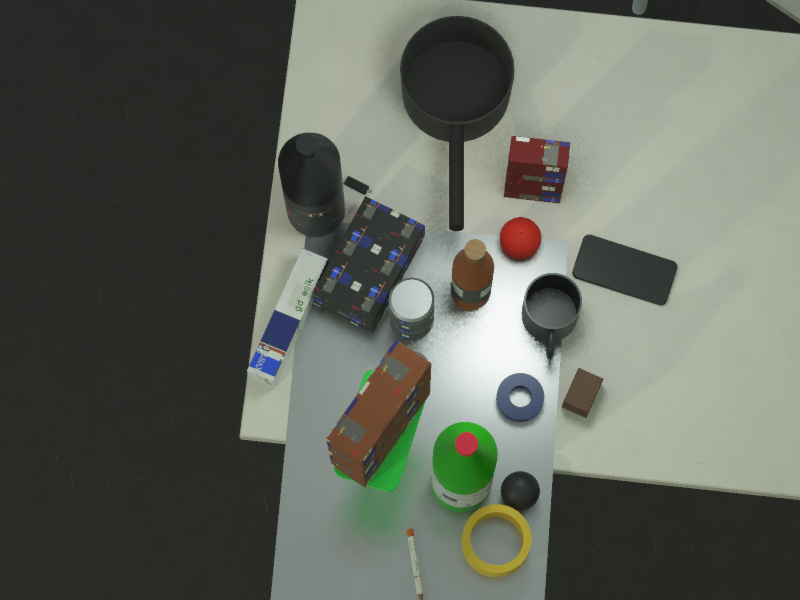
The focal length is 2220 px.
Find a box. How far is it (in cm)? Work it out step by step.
Pixel: (368, 264)
Opposite edges: (340, 316), (396, 212)
Size in pixels = √((396 − 340)² + (316 − 212)²) = 118 px
Actual size ≈ 17.6 cm
Distance from the camera = focal length × actual size ÷ size in pixels = 2220 × 17.6 ÷ 118 = 331.1 cm
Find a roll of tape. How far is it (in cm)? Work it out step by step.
Pixel: (520, 383)
Opposite edges: (520, 373), (520, 421)
Size in pixels = 421 − 373 = 48 px
Actual size ≈ 7.1 cm
Distance from the camera = focal length × actual size ÷ size in pixels = 2220 × 7.1 ÷ 48 = 328.4 cm
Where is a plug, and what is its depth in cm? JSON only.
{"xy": [357, 185], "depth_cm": 334.1}
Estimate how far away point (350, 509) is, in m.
3.23
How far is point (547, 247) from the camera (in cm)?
332.2
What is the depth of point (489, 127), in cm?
334.4
